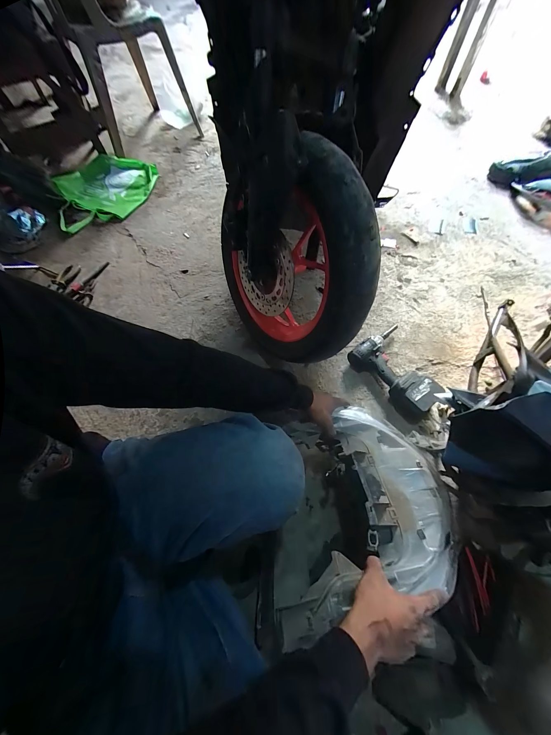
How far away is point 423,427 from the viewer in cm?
72.0

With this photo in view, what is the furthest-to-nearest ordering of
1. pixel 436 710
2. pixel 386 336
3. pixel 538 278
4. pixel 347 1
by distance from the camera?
pixel 538 278
pixel 386 336
pixel 436 710
pixel 347 1

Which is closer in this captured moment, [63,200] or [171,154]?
[63,200]

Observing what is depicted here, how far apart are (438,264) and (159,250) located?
1.103m

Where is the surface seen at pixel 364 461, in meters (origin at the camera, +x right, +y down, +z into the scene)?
(0.178, 0.189, 0.520)

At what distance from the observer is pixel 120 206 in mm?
1103

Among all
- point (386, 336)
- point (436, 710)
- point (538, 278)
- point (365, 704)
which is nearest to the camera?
point (436, 710)

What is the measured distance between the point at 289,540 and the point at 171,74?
1936 millimetres

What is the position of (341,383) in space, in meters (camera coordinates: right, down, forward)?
(0.204, 0.051, 0.806)

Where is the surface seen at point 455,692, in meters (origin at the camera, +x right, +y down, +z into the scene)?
(0.313, 0.564, 0.451)

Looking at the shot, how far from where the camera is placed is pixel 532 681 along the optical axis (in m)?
0.439

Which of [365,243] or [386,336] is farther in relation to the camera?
[386,336]

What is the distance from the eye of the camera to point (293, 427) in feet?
1.758

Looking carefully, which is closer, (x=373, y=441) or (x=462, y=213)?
(x=373, y=441)

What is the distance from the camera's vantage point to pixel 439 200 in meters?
1.192

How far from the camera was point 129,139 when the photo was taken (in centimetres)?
123.4

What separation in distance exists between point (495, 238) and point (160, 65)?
1.775 meters

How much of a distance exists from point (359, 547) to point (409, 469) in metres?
0.229

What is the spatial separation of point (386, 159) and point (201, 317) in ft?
2.236

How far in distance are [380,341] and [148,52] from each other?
197.3 centimetres

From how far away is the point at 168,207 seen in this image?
112.4cm

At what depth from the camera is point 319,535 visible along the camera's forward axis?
616 millimetres

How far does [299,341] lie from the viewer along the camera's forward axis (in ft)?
2.153
